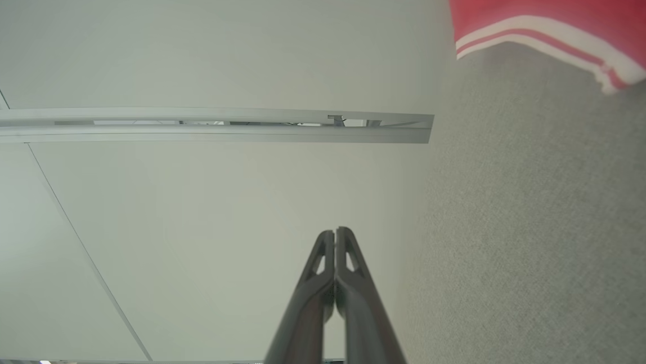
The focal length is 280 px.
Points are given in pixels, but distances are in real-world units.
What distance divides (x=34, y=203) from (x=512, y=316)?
1114 mm

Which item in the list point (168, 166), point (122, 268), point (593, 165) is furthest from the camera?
point (122, 268)

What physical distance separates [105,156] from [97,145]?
0.031m

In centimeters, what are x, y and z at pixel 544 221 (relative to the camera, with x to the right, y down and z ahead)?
(13.4, 2.3, 15.8)

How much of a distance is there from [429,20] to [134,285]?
1.110 m

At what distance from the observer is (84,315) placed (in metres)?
0.941

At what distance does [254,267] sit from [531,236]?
0.792 m

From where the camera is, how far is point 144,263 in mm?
853

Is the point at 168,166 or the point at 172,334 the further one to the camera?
the point at 172,334

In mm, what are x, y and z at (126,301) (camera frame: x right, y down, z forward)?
(-675, 410, 921)

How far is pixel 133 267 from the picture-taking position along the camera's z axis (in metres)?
0.860

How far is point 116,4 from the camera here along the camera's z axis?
1.933 ft

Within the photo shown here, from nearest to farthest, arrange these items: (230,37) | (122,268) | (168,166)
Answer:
1. (230,37)
2. (168,166)
3. (122,268)

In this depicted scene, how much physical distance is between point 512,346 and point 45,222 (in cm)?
112.4

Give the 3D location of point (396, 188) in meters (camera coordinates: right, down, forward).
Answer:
(0.192, 0.018, 0.718)

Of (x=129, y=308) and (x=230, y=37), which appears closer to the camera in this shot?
(x=230, y=37)

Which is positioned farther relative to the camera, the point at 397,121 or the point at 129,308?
the point at 129,308

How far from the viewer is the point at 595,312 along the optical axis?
120mm

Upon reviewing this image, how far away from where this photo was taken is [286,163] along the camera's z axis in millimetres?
706

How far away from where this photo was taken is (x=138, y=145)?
2.312ft

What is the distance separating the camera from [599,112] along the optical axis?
133 mm

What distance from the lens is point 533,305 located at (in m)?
0.158

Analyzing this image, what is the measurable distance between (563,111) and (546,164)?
3.1cm
